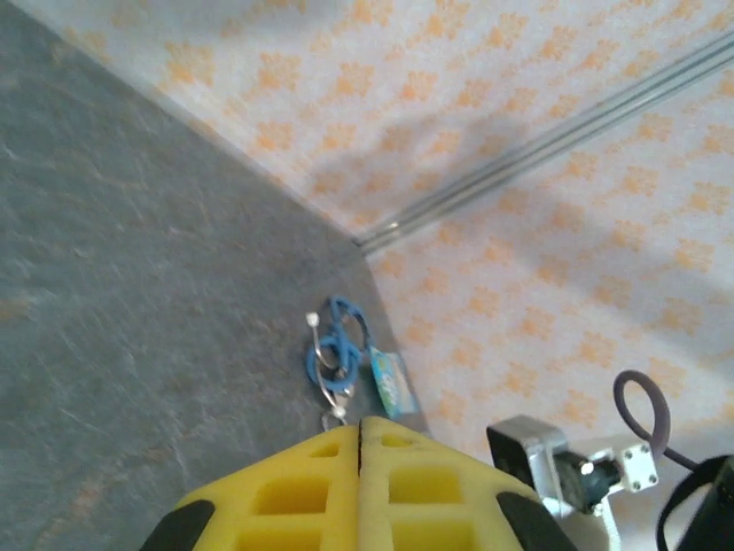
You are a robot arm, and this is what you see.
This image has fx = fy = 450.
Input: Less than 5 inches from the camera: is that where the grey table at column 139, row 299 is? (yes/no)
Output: No
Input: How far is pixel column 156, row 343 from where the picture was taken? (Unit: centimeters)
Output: The camera is 29.5 centimeters from pixel column 156, row 343.
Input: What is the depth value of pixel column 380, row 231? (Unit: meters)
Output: Roughly 0.866 meters.
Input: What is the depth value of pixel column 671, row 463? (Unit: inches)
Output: Looks like 23.9 inches.
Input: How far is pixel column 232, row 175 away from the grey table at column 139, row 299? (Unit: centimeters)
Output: I get 24.4 centimeters.
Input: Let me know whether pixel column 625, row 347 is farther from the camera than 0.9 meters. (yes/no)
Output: No
